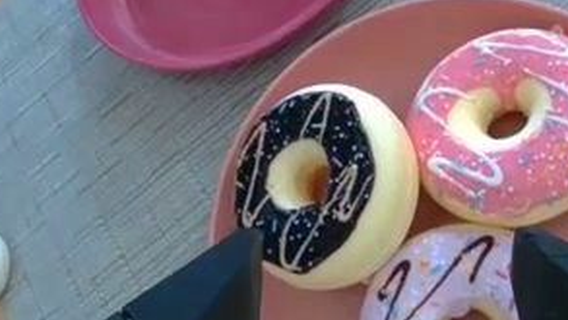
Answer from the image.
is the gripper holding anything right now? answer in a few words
nothing visible, jaws are open
Estimate how far from the lens the spot at pixel column 315, row 189 is. Roughly is fine. Use a full sentence.
Seen from the camera, the spot at pixel column 315, row 189 lies at a depth of 25 centimeters.
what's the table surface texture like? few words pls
grey, woven-looking crosshatch lines
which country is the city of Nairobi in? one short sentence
Nairobi is in Kenya.
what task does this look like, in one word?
Plating
